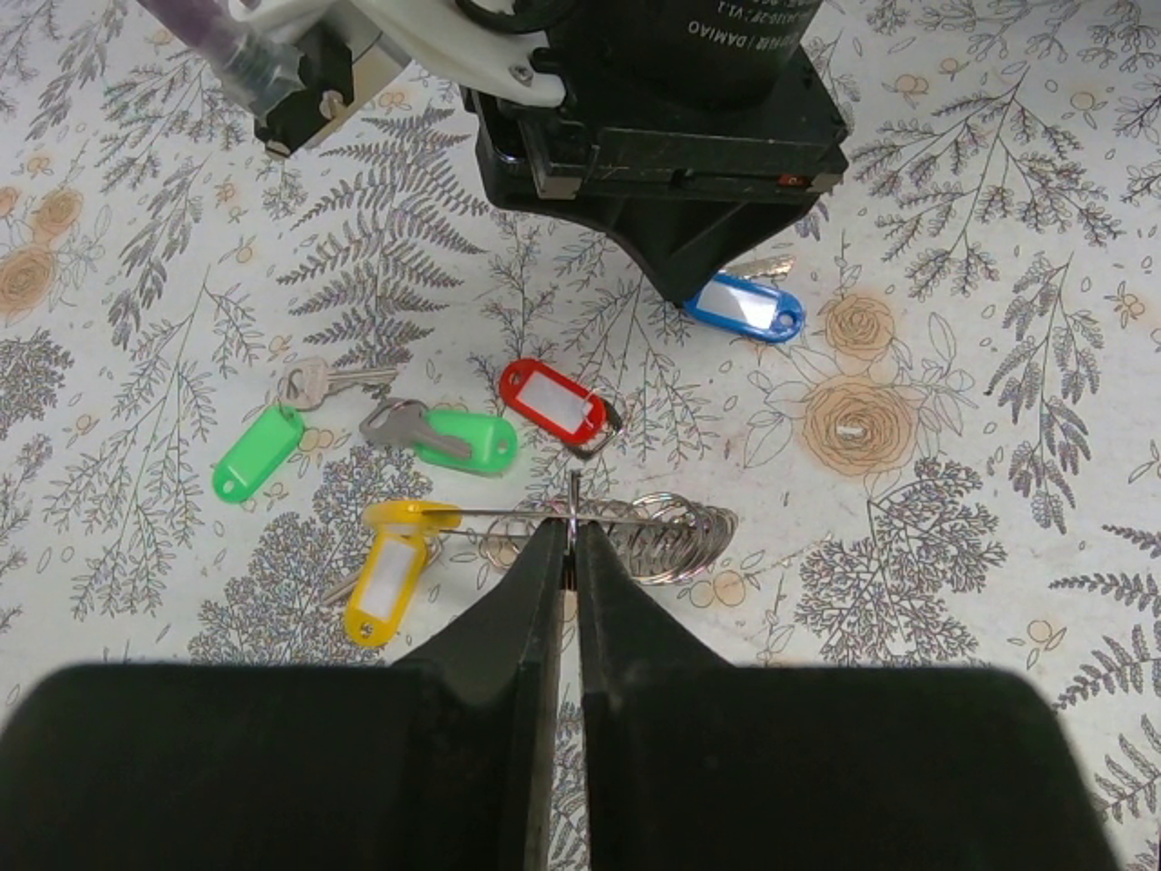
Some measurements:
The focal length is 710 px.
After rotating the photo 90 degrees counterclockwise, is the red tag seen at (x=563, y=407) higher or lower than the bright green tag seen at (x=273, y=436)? higher
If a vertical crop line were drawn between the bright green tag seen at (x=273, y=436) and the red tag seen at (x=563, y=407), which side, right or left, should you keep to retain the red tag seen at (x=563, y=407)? right
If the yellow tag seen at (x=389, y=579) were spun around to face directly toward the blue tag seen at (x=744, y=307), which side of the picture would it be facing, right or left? right
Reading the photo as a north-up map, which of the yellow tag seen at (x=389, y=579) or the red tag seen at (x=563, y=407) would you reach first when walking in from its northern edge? the red tag
